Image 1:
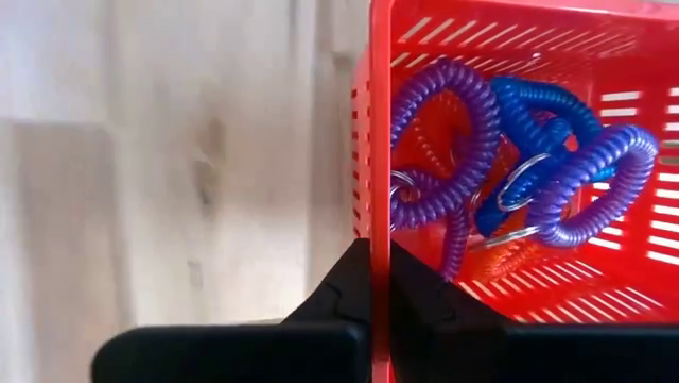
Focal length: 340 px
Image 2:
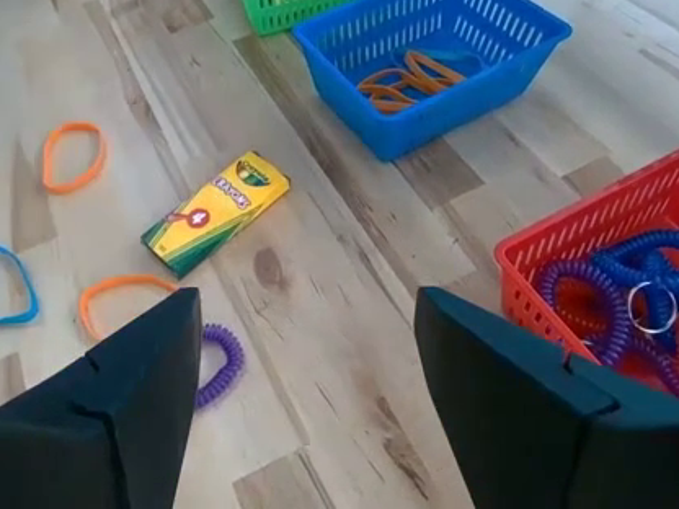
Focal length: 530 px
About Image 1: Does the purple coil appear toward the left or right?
right
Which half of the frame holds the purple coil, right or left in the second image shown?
left
